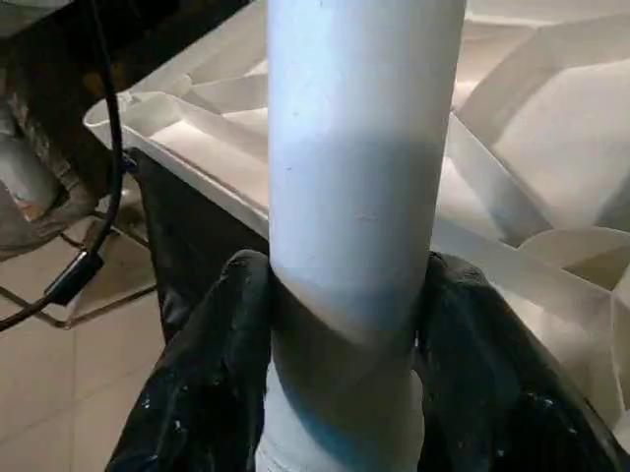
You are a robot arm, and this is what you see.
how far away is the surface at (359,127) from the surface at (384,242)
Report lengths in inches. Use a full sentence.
A string stretched from the surface at (384,242) to the surface at (359,127) would measure 0.9 inches.
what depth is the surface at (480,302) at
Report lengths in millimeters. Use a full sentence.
The surface at (480,302) lies at roughly 78 millimeters from the camera.
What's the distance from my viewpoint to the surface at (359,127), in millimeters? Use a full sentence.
The camera is separated from the surface at (359,127) by 72 millimeters.
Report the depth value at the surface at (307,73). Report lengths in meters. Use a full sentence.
The surface at (307,73) lies at roughly 0.071 meters from the camera.
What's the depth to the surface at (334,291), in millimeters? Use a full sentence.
Measured from the camera, the surface at (334,291) is 85 millimeters away.
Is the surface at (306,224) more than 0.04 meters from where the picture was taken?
Yes.
